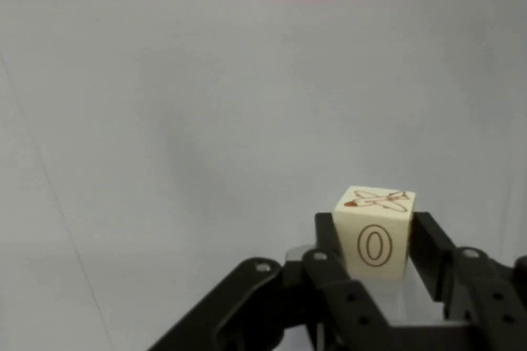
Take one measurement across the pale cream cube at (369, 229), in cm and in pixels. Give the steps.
Physical span ≈ 4.0 cm
Endpoints: (364, 277), (375, 187)
Span in pixels = √((375 - 364)² + (277 - 187)²) = 91 px
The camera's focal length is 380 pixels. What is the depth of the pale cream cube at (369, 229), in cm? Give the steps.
Distance = focal length × physical span / span in pixels = 380 × 4.0 / 91 = 16.7 cm
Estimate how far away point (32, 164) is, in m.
0.116
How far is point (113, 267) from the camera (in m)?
0.140
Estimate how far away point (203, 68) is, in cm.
14.5
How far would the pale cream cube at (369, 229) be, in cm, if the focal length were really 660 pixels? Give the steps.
Distance = focal length × physical span / span in pixels = 660 × 4.0 / 91 = 29.0 cm
